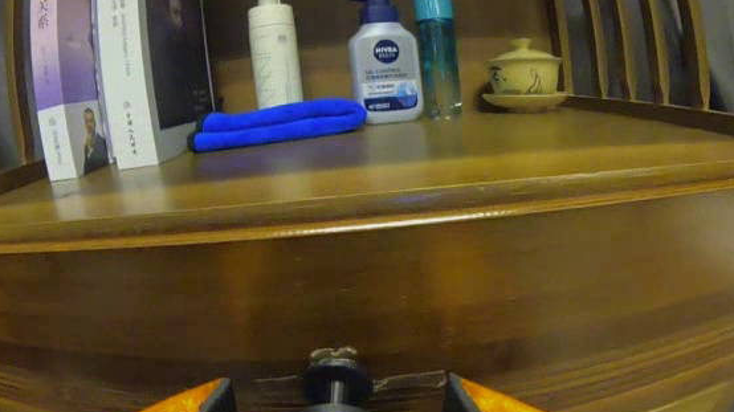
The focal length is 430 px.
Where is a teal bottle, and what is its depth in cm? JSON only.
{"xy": [436, 53], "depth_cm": 37.0}
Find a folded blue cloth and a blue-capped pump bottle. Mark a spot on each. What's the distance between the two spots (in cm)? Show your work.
Folded blue cloth: pixel (278, 123), depth ≈ 32.5 cm
Blue-capped pump bottle: pixel (384, 62), depth ≈ 35.7 cm
Offset in the image plane ≈ 11.2 cm
Depth offset = 35.7 - 32.5 = 3.2 cm
Straight-line distance = √(offset in the image plane² + depth offset²) = √(11.2² + 3.2²) = 11.6 cm
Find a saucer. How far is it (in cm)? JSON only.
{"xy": [525, 101], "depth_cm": 37.6}
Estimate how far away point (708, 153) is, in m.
0.162
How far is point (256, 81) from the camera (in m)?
0.381
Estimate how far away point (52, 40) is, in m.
0.248
